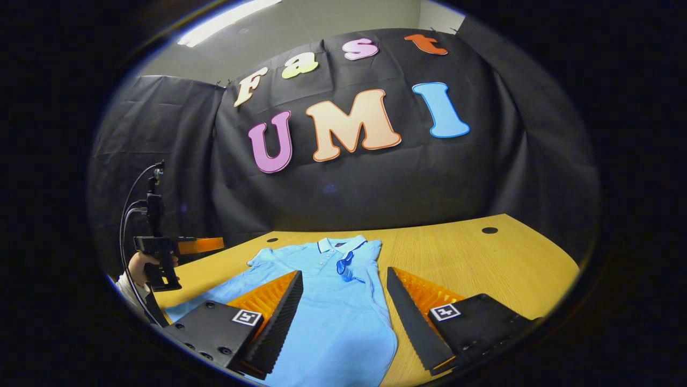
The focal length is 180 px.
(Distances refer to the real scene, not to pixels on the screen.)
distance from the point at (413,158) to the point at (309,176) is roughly 42 centimeters
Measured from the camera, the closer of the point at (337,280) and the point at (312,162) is the point at (337,280).
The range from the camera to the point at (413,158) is 57 centimeters.
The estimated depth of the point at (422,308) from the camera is 7 centimeters.
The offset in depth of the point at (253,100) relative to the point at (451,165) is 19 centimeters.
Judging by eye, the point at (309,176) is 70 centimeters from the camera.
